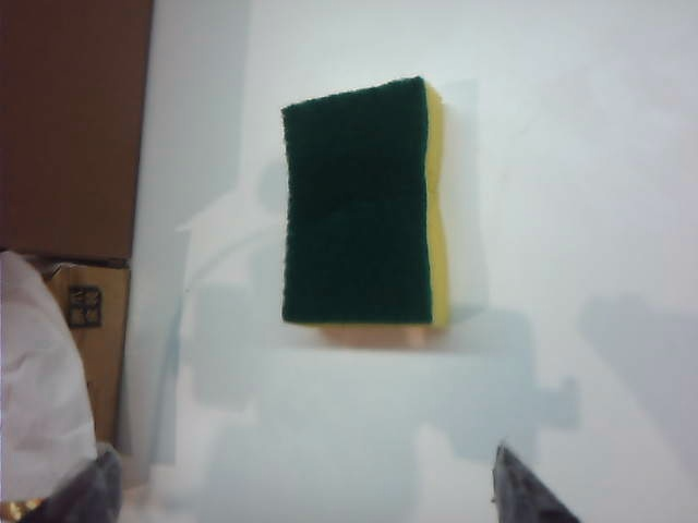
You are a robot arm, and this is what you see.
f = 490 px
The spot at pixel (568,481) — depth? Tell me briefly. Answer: Estimated at 19.5 cm.
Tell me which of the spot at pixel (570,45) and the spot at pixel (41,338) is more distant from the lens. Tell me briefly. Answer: The spot at pixel (41,338), I'd say.
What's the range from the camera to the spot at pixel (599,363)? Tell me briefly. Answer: Estimated at 19.4 cm.
